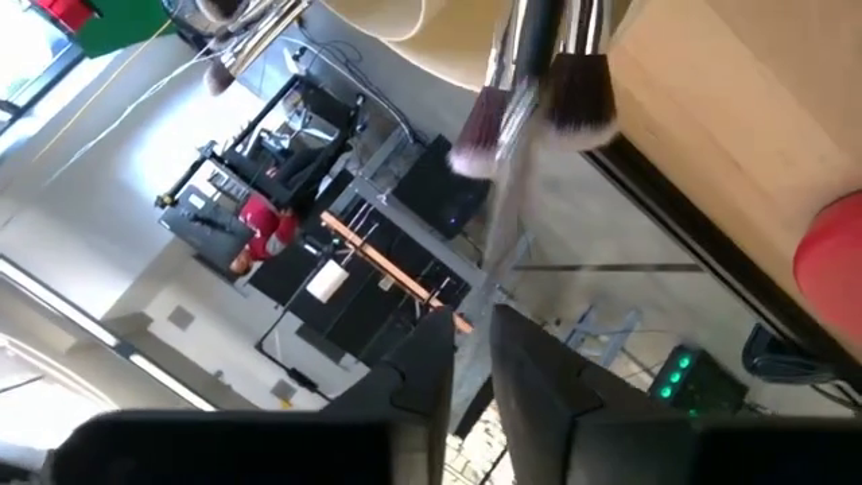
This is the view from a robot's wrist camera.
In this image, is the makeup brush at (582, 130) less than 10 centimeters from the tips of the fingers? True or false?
True.

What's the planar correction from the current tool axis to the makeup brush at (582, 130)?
2.8 centimeters to the right, then 4.5 centimeters up.

